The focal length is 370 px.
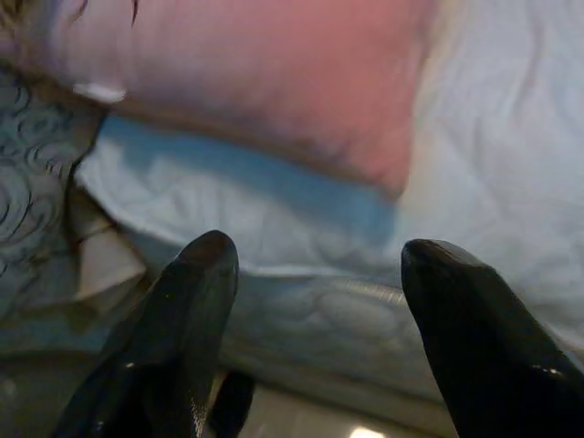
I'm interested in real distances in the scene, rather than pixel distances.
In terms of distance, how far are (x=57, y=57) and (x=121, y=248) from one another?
6.53 inches

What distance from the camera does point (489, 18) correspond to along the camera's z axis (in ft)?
0.960

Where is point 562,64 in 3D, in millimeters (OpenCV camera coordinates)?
(189, -106, 258)

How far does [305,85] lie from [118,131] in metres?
0.178

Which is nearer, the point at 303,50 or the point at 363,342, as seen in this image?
the point at 303,50

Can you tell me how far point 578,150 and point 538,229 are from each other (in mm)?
56

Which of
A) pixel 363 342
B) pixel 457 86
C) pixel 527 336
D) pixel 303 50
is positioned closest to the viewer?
pixel 527 336

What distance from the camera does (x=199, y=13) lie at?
201 millimetres

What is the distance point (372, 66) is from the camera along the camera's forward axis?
0.209m

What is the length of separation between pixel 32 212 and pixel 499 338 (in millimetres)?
318

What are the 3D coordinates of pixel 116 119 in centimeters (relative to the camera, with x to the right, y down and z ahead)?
(-14.6, -7.9, 30.2)

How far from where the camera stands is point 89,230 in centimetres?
32.2

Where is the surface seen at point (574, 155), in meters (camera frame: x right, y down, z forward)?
(0.174, -0.036, 0.227)

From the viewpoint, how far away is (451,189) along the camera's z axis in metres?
0.239

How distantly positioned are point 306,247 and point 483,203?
122 millimetres

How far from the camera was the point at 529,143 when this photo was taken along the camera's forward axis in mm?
235

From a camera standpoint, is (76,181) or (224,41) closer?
(224,41)

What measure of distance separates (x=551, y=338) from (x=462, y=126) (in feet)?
0.711

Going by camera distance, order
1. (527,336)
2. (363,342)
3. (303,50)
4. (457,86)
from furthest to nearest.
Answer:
(363,342) → (457,86) → (303,50) → (527,336)

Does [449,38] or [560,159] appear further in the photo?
[449,38]

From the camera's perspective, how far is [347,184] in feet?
0.843

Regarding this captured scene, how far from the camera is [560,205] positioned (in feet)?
0.728

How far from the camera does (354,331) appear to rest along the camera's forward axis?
13.25 inches
